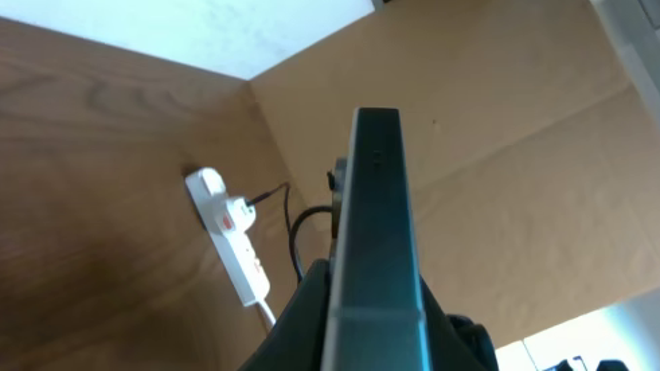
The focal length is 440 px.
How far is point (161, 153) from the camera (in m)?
0.607
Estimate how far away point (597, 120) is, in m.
0.916
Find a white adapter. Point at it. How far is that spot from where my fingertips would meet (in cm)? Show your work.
Where the fingertips would meet: at (362, 284), depth ~ 9.5 cm
White adapter: at (226, 214), depth ~ 60.4 cm
Forward = object depth - fingertip depth = 60.4 - 9.5 = 50.9 cm
Right of the fingertips ~ -19.3 cm
Down from the fingertips ~ 8.4 cm
Distance = sqrt(forward**2 + right**2 + down**2) = sqrt(50.9**2 + (-19.3)**2 + 8.4**2) = 55.1 cm
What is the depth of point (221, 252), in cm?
61.9
